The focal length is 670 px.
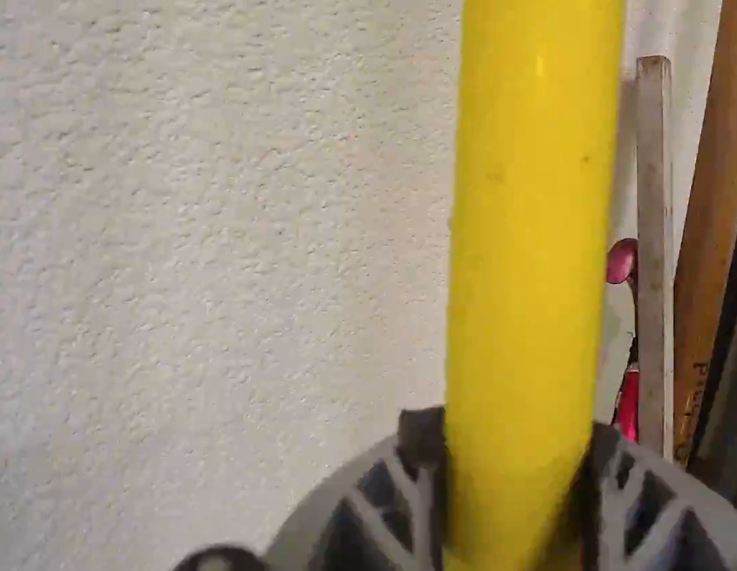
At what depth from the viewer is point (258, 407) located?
30.0 centimetres

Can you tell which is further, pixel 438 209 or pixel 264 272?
pixel 438 209

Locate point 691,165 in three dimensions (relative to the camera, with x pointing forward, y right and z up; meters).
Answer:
(0.493, 0.256, 0.098)

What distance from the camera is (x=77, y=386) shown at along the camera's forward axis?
0.24 meters

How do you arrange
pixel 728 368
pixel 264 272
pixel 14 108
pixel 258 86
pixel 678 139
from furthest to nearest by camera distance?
pixel 728 368
pixel 678 139
pixel 264 272
pixel 258 86
pixel 14 108

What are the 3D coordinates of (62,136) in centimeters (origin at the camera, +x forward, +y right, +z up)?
(21.1, -9.5, 4.5)

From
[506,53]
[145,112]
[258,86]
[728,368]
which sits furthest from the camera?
[728,368]

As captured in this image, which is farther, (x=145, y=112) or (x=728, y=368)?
(x=728, y=368)

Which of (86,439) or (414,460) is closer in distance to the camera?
(414,460)

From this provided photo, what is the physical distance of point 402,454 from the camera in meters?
0.11

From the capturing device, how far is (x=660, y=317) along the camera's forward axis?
0.41 metres

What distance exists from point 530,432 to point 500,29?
67 millimetres

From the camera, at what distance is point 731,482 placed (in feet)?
1.73

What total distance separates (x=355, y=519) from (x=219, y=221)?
177 millimetres

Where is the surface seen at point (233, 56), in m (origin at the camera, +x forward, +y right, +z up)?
(0.238, -0.049, 0.080)

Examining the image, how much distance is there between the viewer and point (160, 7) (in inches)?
8.50

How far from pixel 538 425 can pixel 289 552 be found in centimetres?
4.5

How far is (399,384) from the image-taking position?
36.1 cm

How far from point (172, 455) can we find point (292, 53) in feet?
0.54

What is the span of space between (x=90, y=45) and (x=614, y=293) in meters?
0.41

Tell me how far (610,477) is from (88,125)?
0.19 metres

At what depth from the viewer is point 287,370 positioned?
0.30 m

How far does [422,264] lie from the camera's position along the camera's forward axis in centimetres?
34.1
